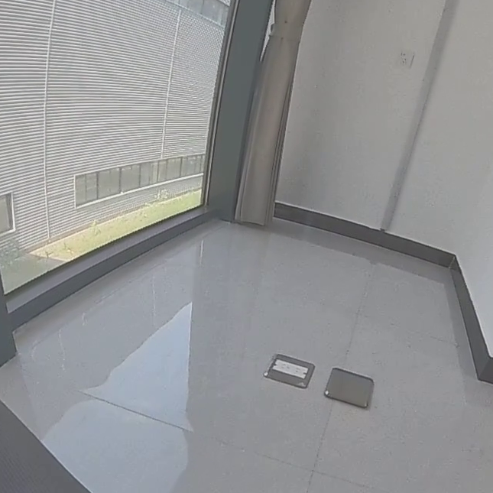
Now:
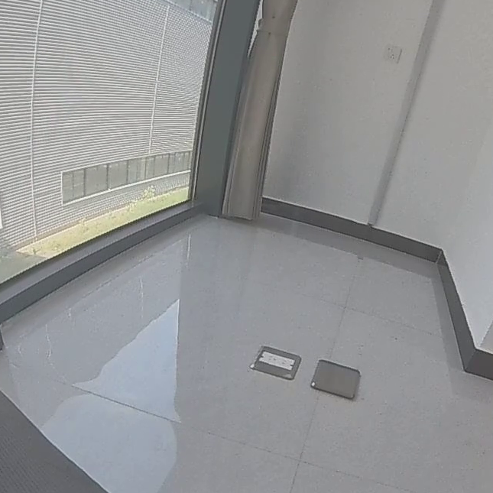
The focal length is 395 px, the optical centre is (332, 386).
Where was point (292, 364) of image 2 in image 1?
[305, 373]
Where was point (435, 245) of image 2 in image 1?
[449, 251]
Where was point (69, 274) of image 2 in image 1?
[82, 279]
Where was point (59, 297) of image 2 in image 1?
[71, 302]
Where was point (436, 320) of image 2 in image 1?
[449, 327]
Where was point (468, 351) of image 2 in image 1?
[482, 359]
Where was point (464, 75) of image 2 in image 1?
[477, 79]
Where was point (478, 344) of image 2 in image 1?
[492, 351]
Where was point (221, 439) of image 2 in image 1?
[233, 448]
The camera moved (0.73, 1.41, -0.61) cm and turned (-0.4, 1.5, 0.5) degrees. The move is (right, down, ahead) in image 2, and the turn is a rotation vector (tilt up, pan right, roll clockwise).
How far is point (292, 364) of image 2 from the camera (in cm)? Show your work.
In image 1: (305, 373)
Lens distortion: small
With the camera's turn undone = (305, 373) rotated by (0.4, -1.5, -0.5) degrees = (294, 370)
Parallax in y = 370 - 364 = 6 px, too small to triangulate
Depth by eye ≈ 107.2 cm
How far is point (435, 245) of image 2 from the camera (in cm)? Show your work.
In image 1: (449, 251)
Lens distortion: too large to triangulate
Depth by eye ≈ 224.4 cm
